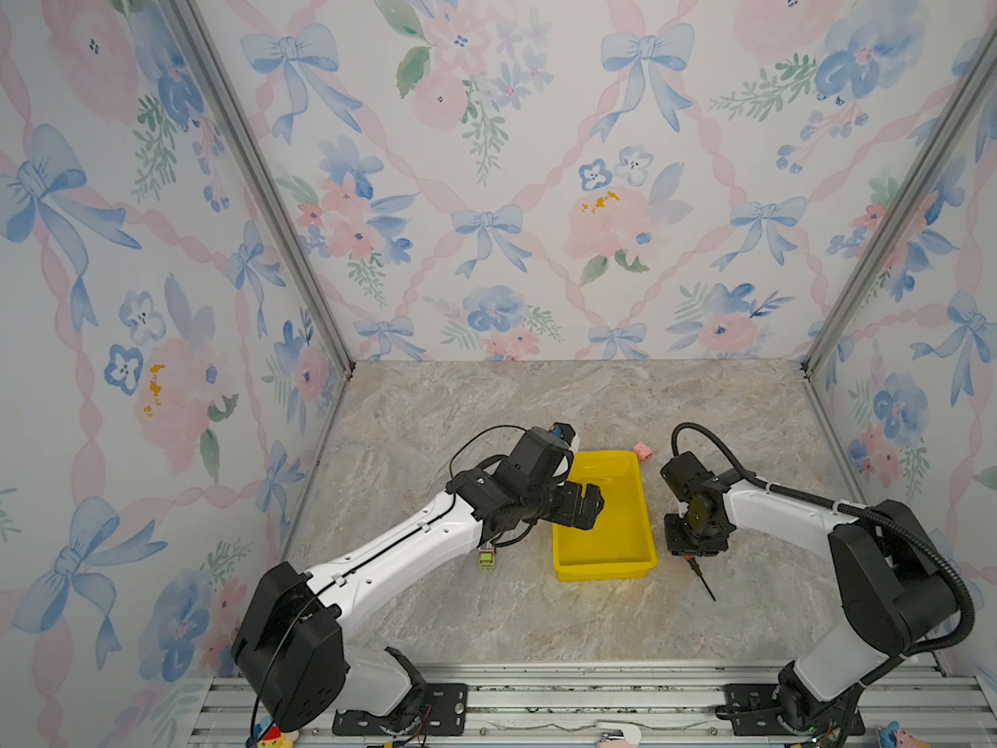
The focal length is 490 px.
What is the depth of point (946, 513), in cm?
83.8
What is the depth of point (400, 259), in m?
1.04
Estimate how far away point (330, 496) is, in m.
1.00
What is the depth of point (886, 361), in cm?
100.6
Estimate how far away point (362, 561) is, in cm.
46.5
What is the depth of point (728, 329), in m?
1.18
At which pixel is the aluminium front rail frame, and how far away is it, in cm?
(568, 717), 75.9 cm
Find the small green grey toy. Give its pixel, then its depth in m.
(487, 552), 0.889 m
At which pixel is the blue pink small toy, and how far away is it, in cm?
(891, 737), 70.6 cm
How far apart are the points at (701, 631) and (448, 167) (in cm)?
94.1
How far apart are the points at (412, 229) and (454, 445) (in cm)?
45.8
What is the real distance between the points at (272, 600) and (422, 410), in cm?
73.8
